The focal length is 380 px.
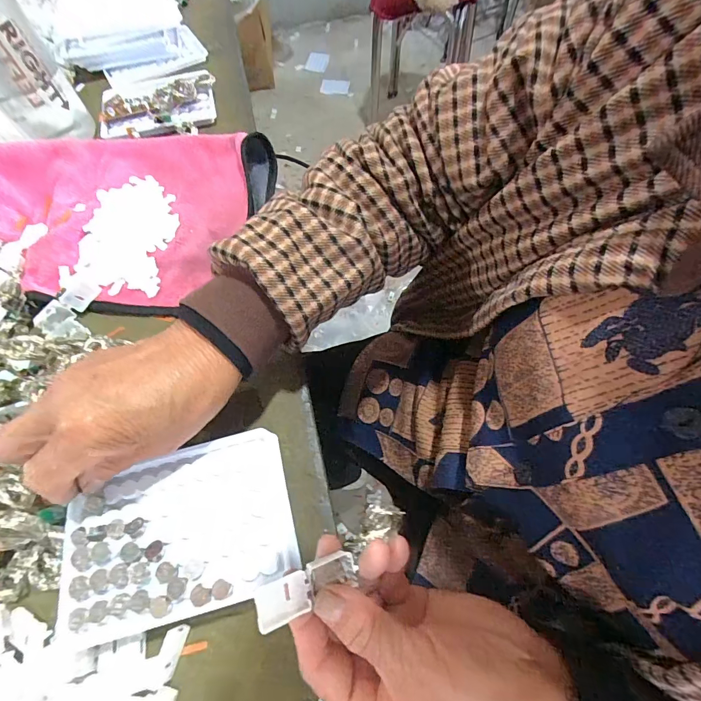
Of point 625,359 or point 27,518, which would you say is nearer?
point 625,359

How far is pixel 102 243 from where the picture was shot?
1.170 feet

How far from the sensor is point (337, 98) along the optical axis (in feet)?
5.145

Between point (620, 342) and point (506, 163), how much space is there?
0.125m

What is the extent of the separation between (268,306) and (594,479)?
20.4cm

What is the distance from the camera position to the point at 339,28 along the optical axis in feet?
5.861

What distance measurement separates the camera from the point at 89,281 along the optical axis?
34.3cm

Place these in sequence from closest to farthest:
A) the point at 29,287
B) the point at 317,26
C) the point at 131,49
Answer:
the point at 29,287, the point at 131,49, the point at 317,26

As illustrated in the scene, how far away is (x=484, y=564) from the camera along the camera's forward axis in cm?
31.4

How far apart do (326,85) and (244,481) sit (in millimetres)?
1904

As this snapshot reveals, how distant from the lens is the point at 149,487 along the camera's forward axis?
0.818 ft

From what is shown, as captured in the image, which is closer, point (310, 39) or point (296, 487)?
point (296, 487)

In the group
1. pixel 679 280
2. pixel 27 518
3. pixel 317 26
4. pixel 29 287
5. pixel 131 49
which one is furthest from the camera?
pixel 317 26

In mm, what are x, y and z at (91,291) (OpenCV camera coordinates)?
(-228, -52, 338)

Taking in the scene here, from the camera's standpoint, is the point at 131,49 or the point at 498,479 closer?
the point at 498,479

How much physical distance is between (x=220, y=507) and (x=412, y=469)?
0.652 feet

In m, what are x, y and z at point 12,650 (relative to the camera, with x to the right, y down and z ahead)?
(-0.194, 0.173, 0.224)

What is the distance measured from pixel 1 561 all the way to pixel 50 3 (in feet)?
2.556

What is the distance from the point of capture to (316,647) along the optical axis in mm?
198

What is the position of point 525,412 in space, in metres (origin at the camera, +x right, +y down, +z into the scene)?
(0.107, 0.038, 0.232)

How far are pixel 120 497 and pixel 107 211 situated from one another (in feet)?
0.890

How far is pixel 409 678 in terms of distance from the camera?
0.579ft

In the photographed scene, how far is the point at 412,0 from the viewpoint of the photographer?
1105mm
